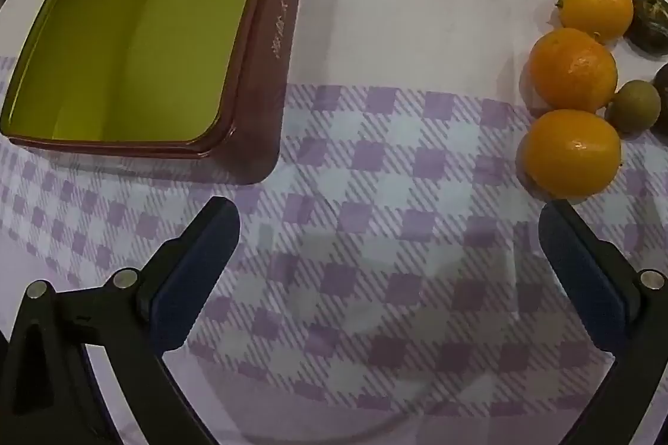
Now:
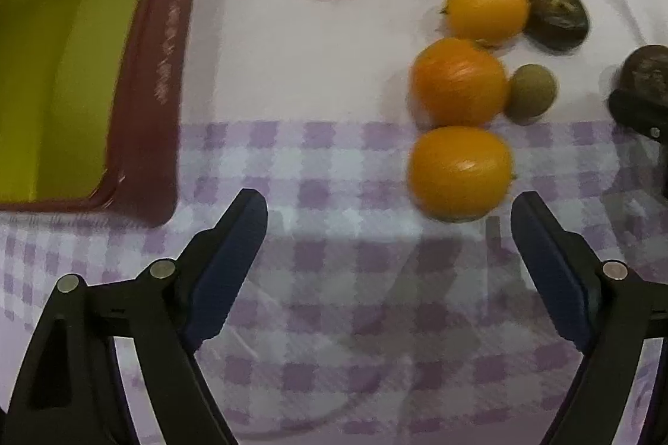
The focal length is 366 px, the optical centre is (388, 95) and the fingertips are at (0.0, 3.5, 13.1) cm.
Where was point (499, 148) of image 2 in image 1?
[612, 135]
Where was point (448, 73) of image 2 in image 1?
[572, 58]
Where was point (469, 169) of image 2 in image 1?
[586, 149]
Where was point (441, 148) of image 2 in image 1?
[561, 127]
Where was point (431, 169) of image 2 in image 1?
[552, 146]
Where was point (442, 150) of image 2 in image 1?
[562, 130]
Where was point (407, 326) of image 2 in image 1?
[505, 305]
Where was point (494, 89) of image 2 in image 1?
[609, 80]
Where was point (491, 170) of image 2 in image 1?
[605, 153]
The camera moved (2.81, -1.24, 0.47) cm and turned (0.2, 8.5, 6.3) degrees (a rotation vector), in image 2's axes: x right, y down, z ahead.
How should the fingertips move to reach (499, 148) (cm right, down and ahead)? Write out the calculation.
In image 1: (612, 135)
Lens distortion: too large to triangulate
Estimated depth ≈ 12.6 cm
Right of the camera ≈ 4.0 cm
Down from the camera ≈ 1.9 cm
Offset = (right, down, depth) − fingertips = (4.0, 1.9, 12.6) − (0.0, 3.5, 13.1) = (4.0, -1.6, -0.5) cm
Between the fingers? maybe
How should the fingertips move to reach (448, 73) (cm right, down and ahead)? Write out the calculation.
In image 1: (572, 58)
Lens distortion: too large to triangulate
Estimated depth ≈ 13.4 cm
Right of the camera = (x − centre x) × depth / focal length = (448 − 388) × 13.4 / 366 = 2.2 cm
Down from the camera = (y − centre y) × depth / focal length = (73 − 95) × 13.4 / 366 = -0.8 cm
Offset = (right, down, depth) − fingertips = (2.2, -0.8, 13.4) − (0.0, 3.5, 13.1) = (2.2, -4.3, 0.3) cm
Between the fingers? no
